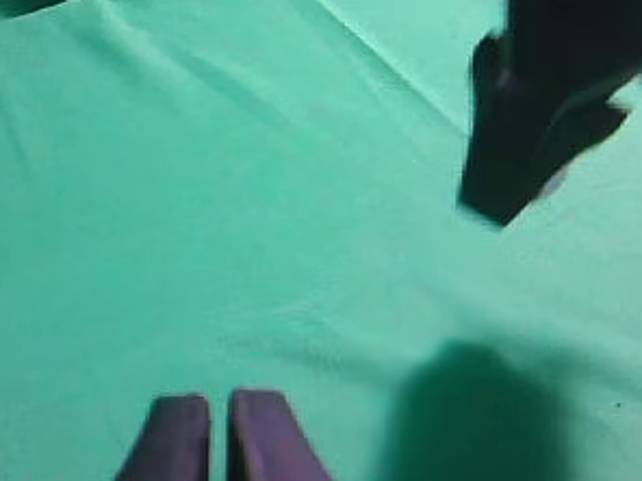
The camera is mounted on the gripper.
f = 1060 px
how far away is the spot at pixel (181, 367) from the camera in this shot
approx. 0.460 m
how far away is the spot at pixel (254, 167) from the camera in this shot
approx. 0.574 m
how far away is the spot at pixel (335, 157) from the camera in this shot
approx. 0.577 m
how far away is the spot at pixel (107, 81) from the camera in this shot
approx. 0.654 m
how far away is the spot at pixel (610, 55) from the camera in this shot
approx. 0.347 m
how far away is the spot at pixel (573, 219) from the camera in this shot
approx. 0.526 m
